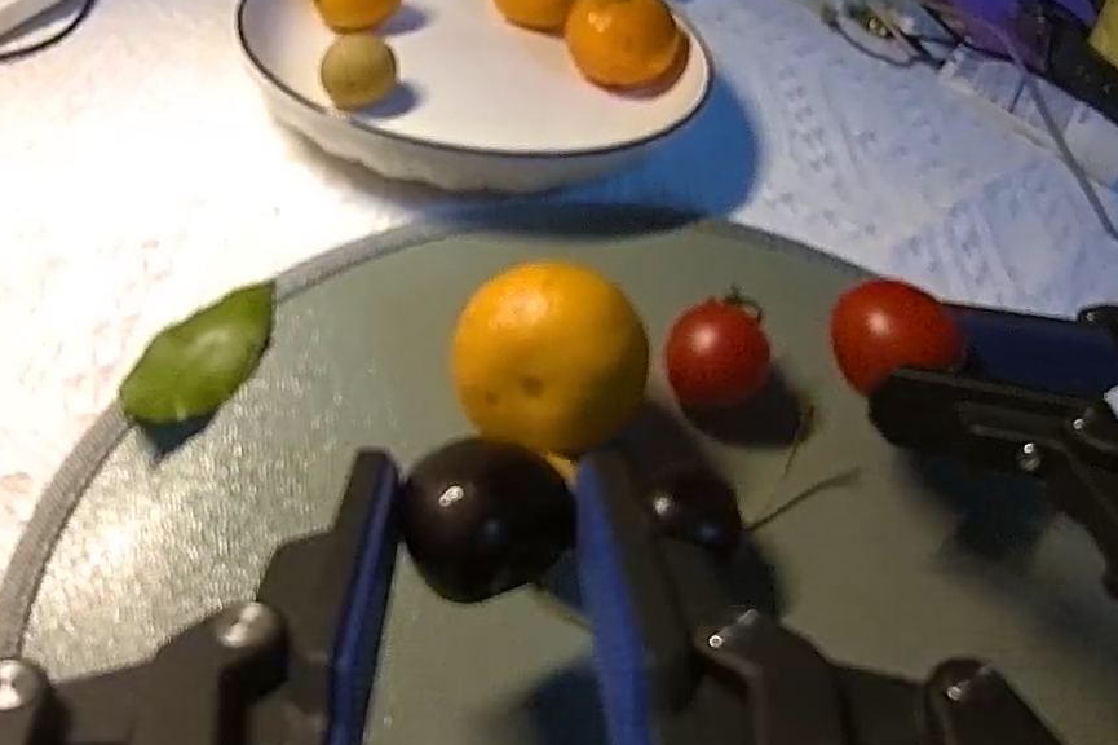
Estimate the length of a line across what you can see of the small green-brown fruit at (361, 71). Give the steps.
Physical size: about 2.6 cm
Opposite edges: (319, 75), (396, 68)
Apparent size = sqrt((396 - 319)^2 + (75 - 68)^2) = 77 px
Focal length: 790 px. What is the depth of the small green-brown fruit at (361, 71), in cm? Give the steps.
Depth = focal length * physical size / apparent size = 790 * 2.6 / 77 = 26.7 cm
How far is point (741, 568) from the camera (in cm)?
16.7
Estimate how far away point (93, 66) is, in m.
0.280
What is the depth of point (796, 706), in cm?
6.4
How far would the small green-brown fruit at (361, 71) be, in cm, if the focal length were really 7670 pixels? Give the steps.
Depth = focal length * physical size / apparent size = 7670 * 2.6 / 77 = 259.0 cm
